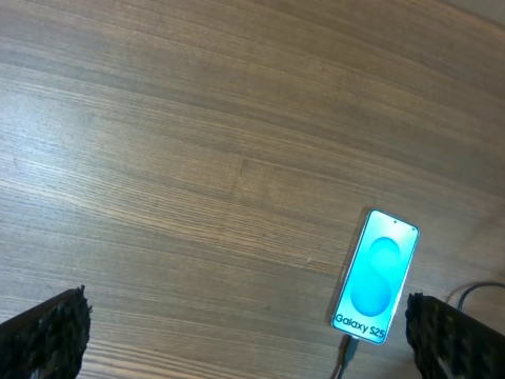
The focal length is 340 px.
- Length of the turquoise-screened smartphone at [388, 236]? No need to be exact.
- 145 millimeters
- What depth does the camera see the turquoise-screened smartphone at [388, 236] at? No need to be exact.
- 407 millimeters
